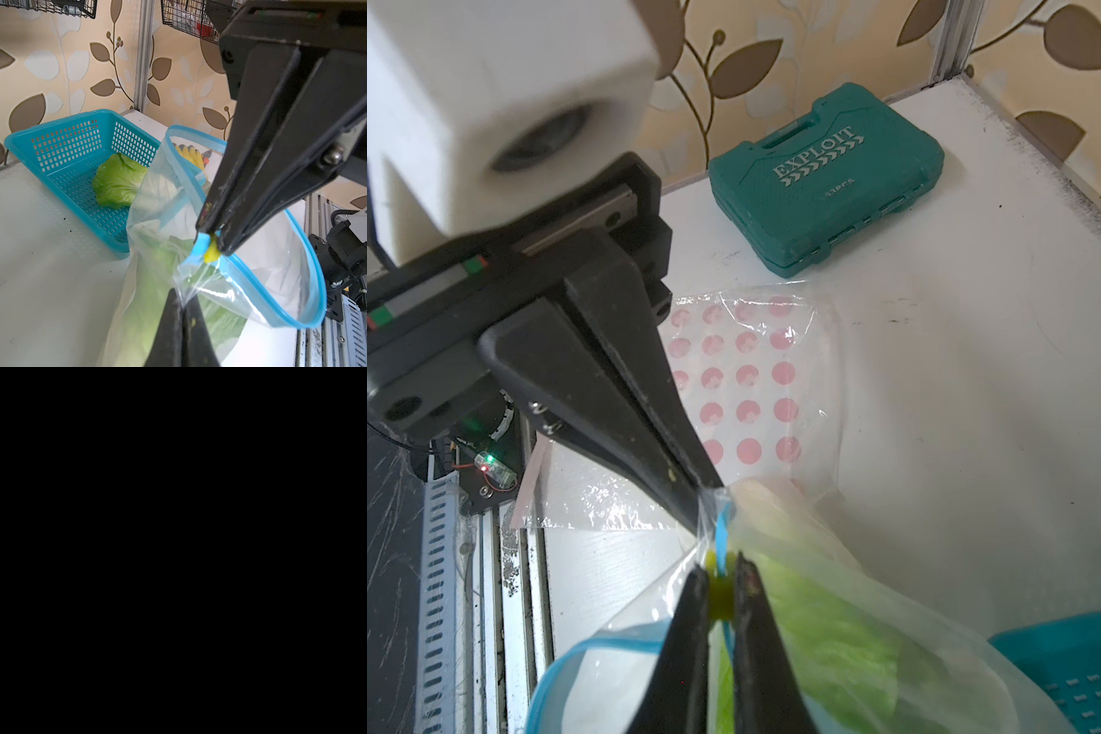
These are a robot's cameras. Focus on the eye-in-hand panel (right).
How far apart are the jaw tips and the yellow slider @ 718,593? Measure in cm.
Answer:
about 0.8 centimetres
